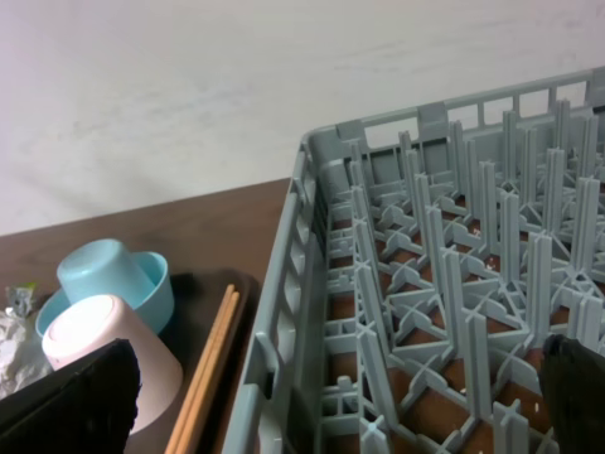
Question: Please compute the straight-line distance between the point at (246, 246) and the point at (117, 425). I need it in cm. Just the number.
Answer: 40.1

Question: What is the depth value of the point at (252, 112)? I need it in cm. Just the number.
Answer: 58.2

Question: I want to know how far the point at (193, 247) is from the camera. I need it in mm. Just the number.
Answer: 525

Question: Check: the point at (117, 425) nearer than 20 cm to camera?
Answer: yep

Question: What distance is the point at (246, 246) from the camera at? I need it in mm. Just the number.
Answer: 493

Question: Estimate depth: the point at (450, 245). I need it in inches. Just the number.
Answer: 15.3

